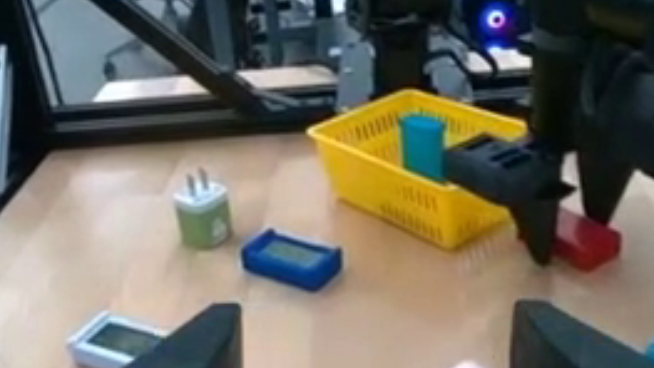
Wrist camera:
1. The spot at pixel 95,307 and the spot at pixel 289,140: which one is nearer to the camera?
the spot at pixel 95,307
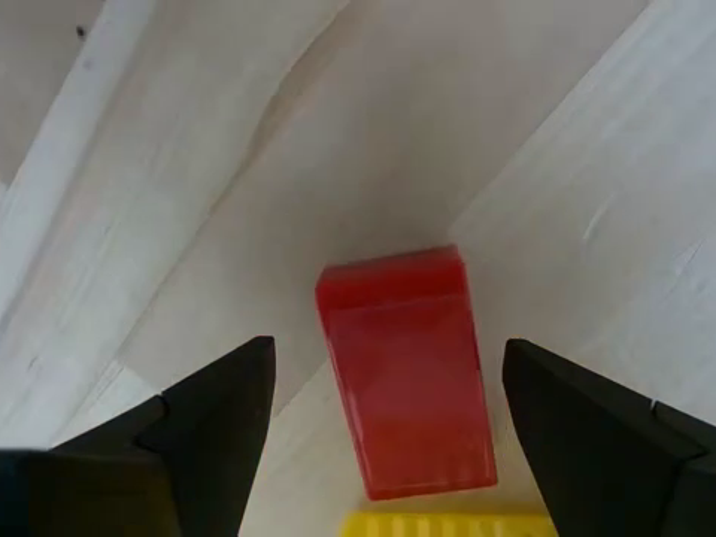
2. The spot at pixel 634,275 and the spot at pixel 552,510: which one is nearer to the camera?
the spot at pixel 552,510
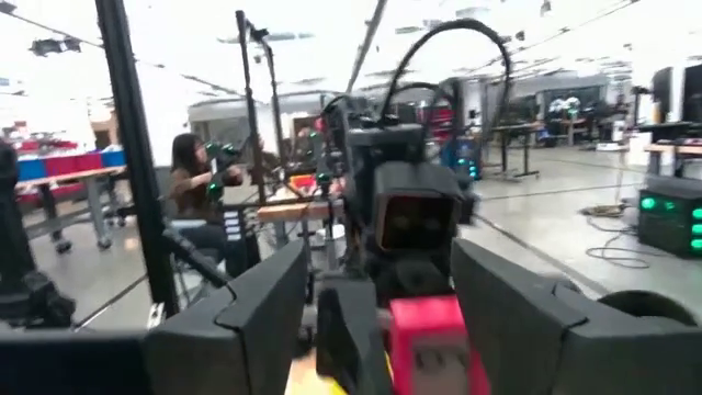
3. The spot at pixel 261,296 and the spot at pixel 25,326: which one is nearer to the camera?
the spot at pixel 261,296
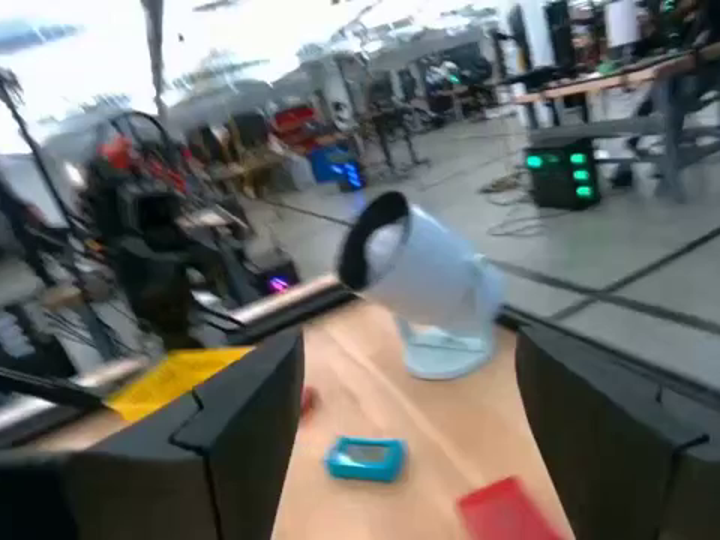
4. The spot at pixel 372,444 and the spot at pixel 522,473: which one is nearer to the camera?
the spot at pixel 522,473
